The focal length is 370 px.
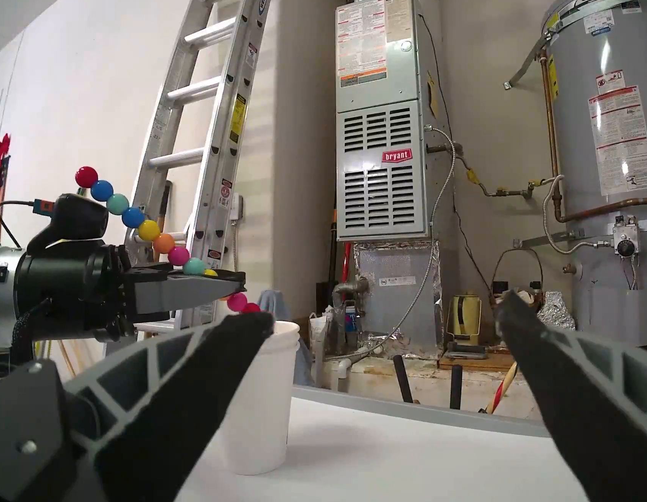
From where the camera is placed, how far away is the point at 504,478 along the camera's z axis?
280 millimetres

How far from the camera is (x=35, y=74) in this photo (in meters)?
2.727

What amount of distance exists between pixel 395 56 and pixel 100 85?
1.888m

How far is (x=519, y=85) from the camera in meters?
1.774

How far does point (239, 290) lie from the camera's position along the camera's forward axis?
32.6cm

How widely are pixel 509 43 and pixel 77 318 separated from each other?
229.0 cm

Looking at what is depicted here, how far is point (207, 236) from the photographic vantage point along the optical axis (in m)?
1.263

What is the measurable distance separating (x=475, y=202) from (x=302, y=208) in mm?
914

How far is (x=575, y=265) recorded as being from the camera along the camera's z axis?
128.8cm

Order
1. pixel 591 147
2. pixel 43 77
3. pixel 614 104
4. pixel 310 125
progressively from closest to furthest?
pixel 614 104
pixel 591 147
pixel 310 125
pixel 43 77

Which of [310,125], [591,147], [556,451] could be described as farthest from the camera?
[310,125]

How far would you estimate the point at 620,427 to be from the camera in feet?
0.193

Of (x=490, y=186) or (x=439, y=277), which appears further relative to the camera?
(x=490, y=186)

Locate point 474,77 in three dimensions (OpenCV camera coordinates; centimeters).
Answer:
(83.2, -97.7, 189.8)

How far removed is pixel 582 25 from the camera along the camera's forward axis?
1.160m

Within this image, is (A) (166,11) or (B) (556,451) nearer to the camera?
(B) (556,451)

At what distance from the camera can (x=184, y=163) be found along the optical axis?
4.775 feet

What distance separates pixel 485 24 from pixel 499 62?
26.9 cm

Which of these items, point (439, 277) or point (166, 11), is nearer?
point (439, 277)

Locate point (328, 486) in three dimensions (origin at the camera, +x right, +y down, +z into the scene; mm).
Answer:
(1, 193, 298)

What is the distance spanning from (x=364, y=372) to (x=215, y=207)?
2.549 feet

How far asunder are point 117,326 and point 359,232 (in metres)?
1.139

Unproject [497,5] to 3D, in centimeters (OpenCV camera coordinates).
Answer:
(97.9, -142.8, 183.7)
